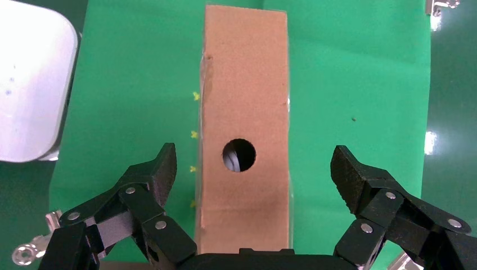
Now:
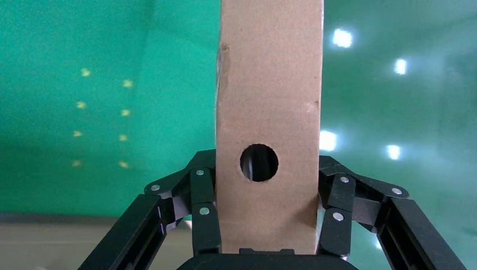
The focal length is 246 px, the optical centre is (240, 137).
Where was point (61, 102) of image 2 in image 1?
[173, 134]
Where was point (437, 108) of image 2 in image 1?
out of view
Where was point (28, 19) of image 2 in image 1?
[139, 48]
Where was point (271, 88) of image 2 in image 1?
moved
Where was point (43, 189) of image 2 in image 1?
hidden
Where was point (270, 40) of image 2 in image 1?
moved
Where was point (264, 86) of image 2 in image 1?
moved
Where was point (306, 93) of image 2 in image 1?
moved
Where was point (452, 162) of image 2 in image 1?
out of view
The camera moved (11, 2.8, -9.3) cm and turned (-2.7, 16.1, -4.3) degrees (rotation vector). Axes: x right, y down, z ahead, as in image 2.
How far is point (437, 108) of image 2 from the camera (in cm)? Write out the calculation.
In image 1: out of view, so can't triangulate
Depth: about 77.3 cm
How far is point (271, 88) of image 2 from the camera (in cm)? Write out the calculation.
In image 1: it moved, so can't triangulate
Depth: about 11.4 cm
